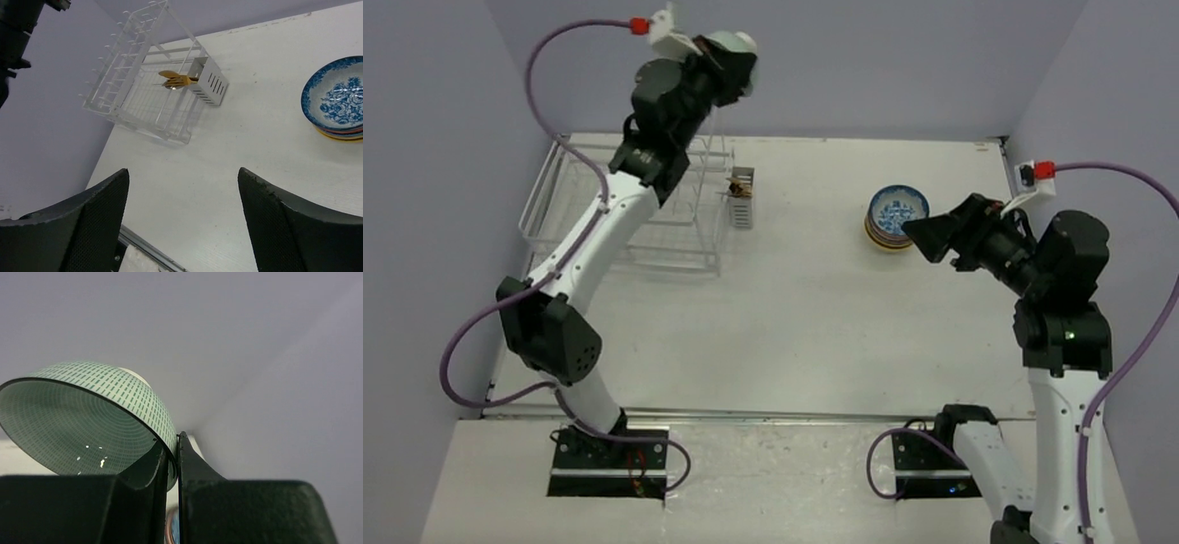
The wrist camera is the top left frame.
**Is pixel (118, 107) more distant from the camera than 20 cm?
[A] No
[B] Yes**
B

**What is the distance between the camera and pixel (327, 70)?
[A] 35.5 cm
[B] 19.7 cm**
A

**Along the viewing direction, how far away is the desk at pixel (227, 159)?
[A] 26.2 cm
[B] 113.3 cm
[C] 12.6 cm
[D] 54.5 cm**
D

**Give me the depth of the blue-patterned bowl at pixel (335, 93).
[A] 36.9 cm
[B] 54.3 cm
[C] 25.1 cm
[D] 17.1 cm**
A

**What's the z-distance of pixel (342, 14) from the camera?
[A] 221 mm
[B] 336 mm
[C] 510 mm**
C

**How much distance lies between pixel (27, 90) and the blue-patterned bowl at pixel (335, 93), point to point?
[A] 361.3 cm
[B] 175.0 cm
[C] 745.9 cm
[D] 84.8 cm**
D

